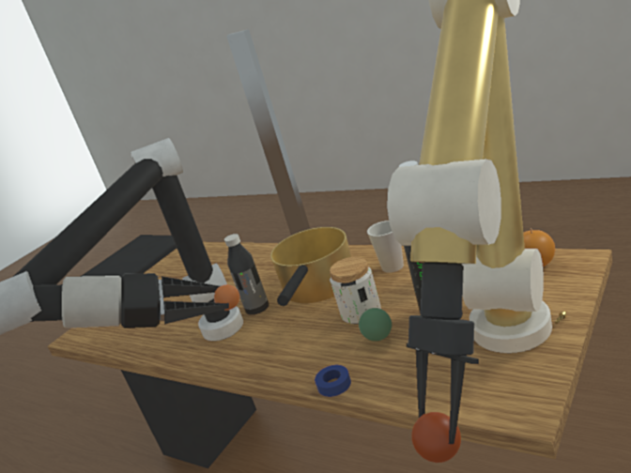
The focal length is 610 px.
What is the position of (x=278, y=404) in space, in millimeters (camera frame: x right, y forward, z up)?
(-153, 2522, -691)

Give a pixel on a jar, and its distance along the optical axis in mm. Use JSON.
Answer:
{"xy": [353, 288], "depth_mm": 1133}

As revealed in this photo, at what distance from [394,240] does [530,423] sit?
52.2 cm

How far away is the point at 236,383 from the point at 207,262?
24.9 centimetres

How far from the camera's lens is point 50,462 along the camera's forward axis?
8.490 feet

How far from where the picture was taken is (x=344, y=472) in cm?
209.9

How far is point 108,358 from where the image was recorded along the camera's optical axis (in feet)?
4.337

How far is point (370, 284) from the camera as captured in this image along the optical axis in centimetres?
114.9

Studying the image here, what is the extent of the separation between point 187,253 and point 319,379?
0.367 m

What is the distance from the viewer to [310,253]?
1422 millimetres

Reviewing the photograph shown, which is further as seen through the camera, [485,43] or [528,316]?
[528,316]

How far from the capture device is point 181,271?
162.4 cm

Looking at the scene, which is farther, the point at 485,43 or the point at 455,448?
the point at 485,43

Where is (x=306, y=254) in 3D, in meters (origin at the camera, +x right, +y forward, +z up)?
(-0.021, 1.421, -0.043)

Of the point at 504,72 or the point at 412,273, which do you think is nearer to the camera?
the point at 504,72

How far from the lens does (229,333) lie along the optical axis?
4.114 ft

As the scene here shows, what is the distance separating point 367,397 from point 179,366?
1.385 feet

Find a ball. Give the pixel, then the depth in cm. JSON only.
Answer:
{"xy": [435, 437], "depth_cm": 69.0}

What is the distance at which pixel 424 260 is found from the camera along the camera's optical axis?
2.301 feet
